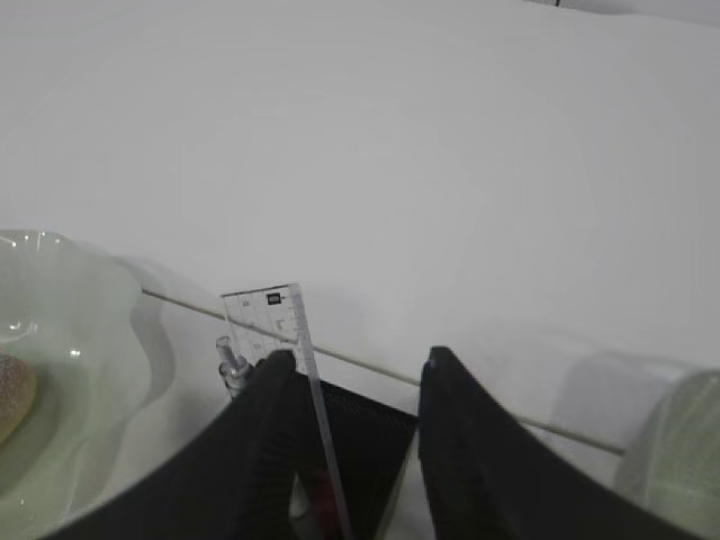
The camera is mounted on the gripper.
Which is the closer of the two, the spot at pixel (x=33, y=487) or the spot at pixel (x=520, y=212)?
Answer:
the spot at pixel (x=33, y=487)
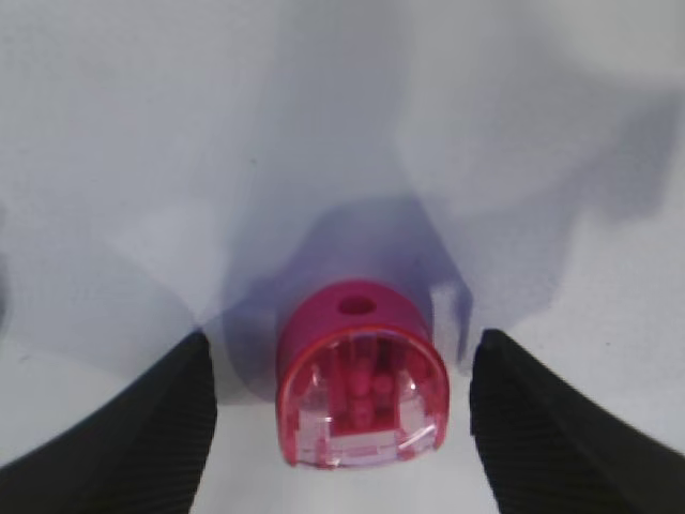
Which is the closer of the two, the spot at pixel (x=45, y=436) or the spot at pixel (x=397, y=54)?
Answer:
the spot at pixel (x=397, y=54)
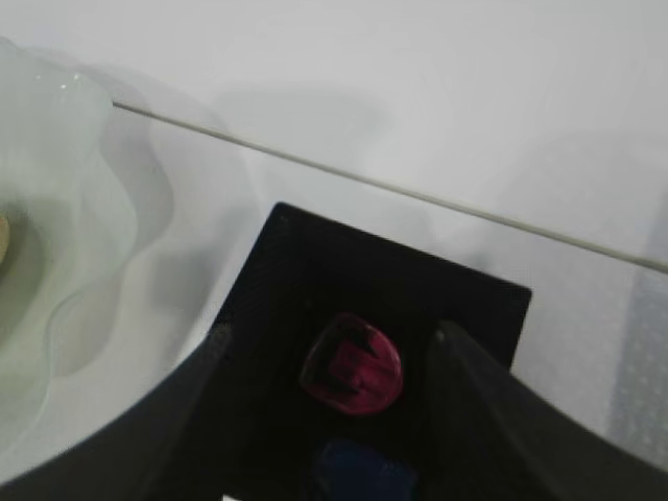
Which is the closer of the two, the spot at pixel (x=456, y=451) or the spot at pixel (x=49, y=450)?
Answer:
the spot at pixel (x=456, y=451)
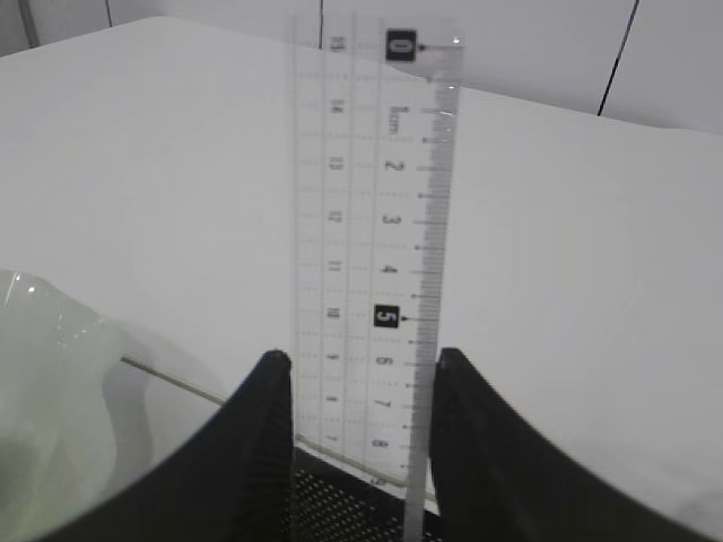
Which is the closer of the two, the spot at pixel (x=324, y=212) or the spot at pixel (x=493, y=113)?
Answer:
the spot at pixel (x=324, y=212)
